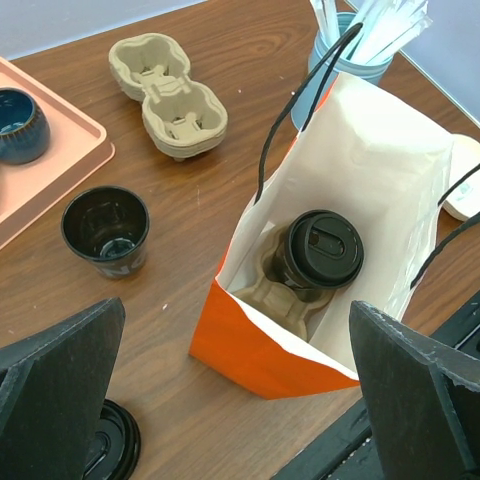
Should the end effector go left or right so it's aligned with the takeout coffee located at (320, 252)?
right
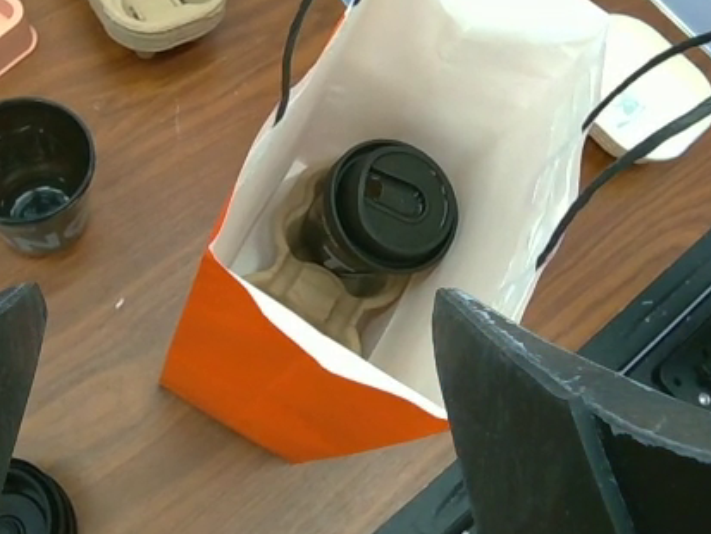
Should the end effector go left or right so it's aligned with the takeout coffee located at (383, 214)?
right
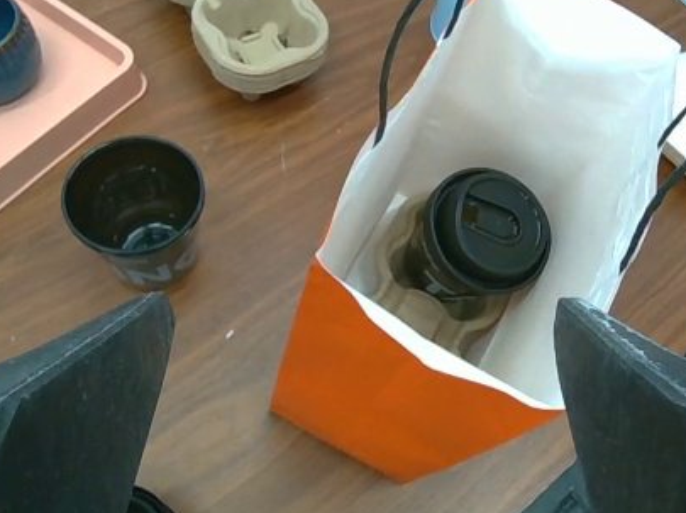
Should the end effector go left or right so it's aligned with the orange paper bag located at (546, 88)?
right
